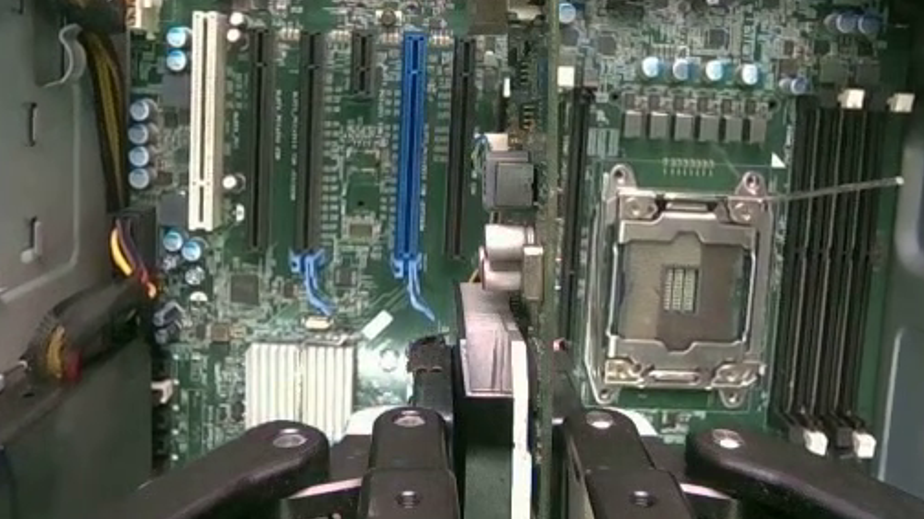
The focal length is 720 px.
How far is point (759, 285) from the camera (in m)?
0.30
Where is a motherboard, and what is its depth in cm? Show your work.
Pixel: (345, 145)
Edges: (132, 191), (893, 165)
Apparent span = √((893 − 132)² + (191 − 165)²) = 761 px
Physical span ≈ 31.7 cm
Distance from the camera = focal length × physical span ÷ apparent span = 720 × 31.7 ÷ 761 = 30.0 cm
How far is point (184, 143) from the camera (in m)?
0.29
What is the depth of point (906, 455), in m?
0.29
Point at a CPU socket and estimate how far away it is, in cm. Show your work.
Pixel: (679, 266)
Edges: (672, 389), (683, 194)
Apparent span = √((683 − 672)² + (389 − 194)²) = 195 px
Physical span ≈ 8.3 cm
Distance from the camera = focal length × physical span ÷ apparent span = 720 × 8.3 ÷ 195 = 30.6 cm
